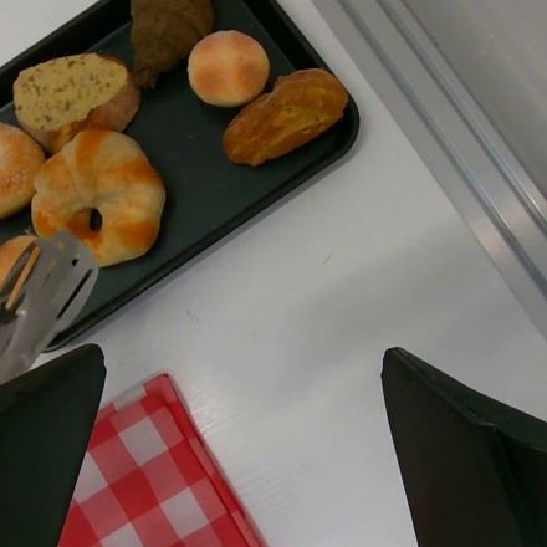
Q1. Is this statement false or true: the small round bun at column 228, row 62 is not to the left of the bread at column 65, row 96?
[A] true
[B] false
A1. [A] true

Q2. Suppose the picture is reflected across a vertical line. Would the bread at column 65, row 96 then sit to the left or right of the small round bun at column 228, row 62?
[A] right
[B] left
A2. [A] right

